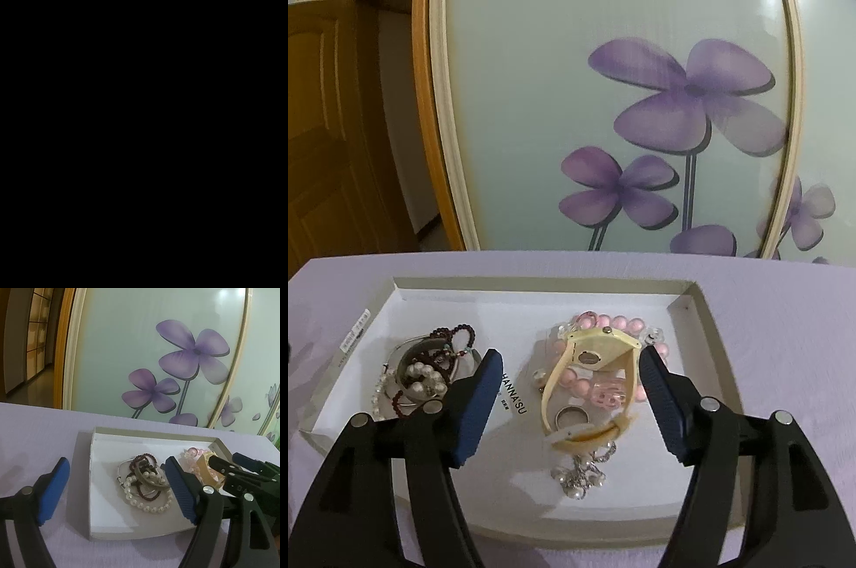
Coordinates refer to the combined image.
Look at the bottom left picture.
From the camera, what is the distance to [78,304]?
40.4 centimetres

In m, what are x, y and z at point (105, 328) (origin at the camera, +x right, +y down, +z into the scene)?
(-0.121, -0.389, 0.498)

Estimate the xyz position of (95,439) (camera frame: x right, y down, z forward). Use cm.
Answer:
(-7.8, 2.0, 26.3)

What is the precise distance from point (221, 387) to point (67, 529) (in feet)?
2.943

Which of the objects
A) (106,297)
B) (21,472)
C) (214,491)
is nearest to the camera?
(214,491)

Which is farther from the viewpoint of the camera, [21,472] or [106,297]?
[106,297]

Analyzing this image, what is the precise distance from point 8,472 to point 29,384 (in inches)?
104.01

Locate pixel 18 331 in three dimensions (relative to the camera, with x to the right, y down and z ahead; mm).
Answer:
(-1539, -1276, 1233)

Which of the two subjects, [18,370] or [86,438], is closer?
[86,438]

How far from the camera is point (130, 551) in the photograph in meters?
0.132

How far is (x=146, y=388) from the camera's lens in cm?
68.6

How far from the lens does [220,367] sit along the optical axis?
0.691 metres

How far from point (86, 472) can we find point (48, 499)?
5.65 inches

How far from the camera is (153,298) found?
1.487 ft

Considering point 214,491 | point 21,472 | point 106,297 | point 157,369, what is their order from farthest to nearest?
point 157,369 → point 106,297 → point 21,472 → point 214,491

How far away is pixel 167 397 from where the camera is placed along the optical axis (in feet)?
2.413

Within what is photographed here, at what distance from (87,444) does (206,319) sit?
0.724 m

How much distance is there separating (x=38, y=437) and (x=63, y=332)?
1.483 feet

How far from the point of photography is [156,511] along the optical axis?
183 millimetres

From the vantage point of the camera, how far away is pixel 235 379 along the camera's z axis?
77.4cm

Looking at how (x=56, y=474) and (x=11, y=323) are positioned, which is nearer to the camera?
(x=56, y=474)

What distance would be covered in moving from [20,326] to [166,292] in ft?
6.583

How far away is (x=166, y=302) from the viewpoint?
471 mm
